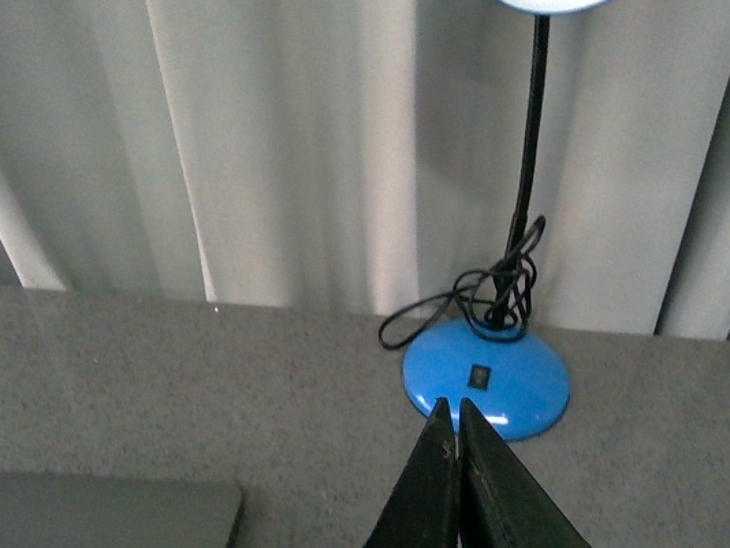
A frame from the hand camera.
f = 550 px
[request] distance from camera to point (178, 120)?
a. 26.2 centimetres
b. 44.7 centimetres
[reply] b. 44.7 centimetres
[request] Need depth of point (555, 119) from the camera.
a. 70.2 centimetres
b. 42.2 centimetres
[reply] b. 42.2 centimetres
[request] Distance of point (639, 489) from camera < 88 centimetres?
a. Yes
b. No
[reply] a. Yes
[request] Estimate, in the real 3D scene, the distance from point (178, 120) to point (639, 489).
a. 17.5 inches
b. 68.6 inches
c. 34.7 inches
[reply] a. 17.5 inches
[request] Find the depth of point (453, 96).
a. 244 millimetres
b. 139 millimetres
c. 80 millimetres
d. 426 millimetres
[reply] d. 426 millimetres
